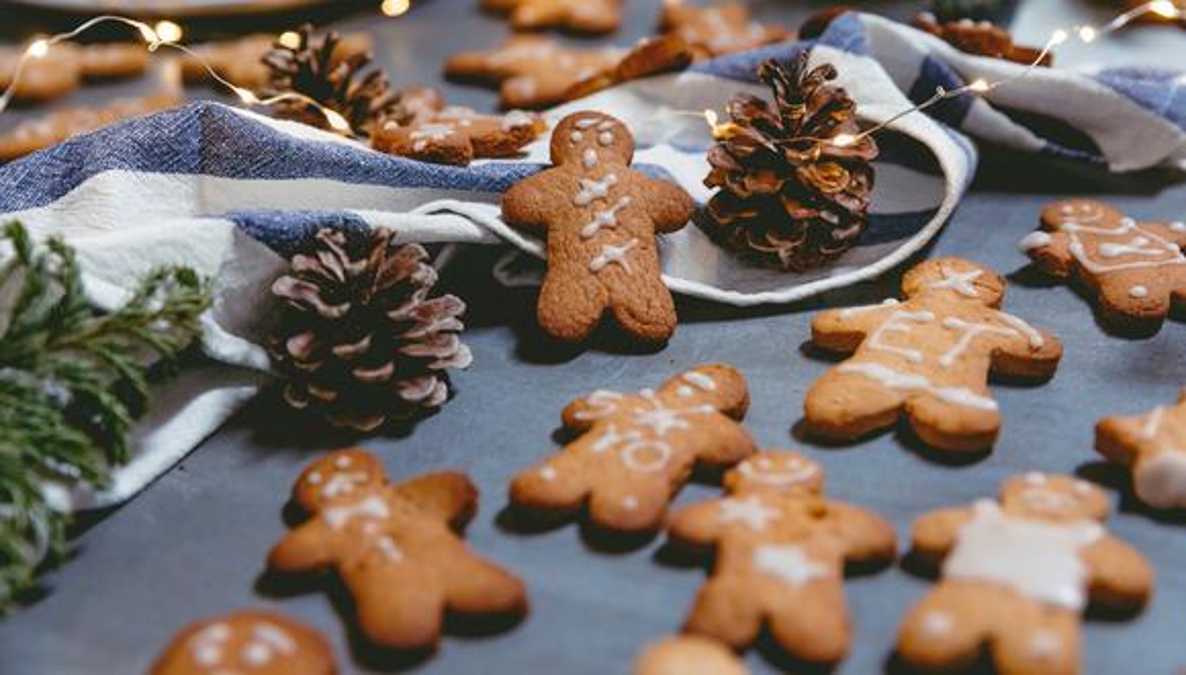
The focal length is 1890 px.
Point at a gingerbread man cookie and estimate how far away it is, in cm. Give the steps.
Pixel: (927, 358)
Opposite edges: (806, 399), (1054, 336)
Span in pixels = sqrt((1054 - 806)^2 + (399 - 336)^2) = 256 px
Actual span: about 7.6 cm
Depth = focal length * actual span / span in pixels = 1890 * 7.6 / 256 = 56.1 cm
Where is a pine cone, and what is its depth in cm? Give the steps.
Pixel: (792, 170)
Opposite edges: (782, 268), (804, 54)
Span in pixels = sqrt((804 - 782)^2 + (268 - 54)^2) = 215 px
Actual span: about 6.9 cm
Depth = focal length * actual span / span in pixels = 1890 * 6.9 / 215 = 60.7 cm
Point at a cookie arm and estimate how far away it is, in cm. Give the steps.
Pixel: (442, 498)
Opposite edges: (397, 485), (477, 506)
Span in pixels = sqrt((477 - 397)^2 + (506 - 485)^2) = 83 px
Actual span: about 2.2 cm
Depth = focal length * actual span / span in pixels = 1890 * 2.2 / 83 = 50.1 cm
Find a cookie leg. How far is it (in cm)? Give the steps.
Pixel: (849, 406)
Opposite edges: (804, 408), (904, 401)
Span in pixels = sqrt((904 - 804)^2 + (408 - 401)^2) = 100 px
Actual span: about 2.9 cm
Depth = focal length * actual span / span in pixels = 1890 * 2.9 / 100 = 54.8 cm
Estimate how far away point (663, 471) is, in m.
0.516
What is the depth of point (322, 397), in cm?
54.5
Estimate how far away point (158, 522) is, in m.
0.525
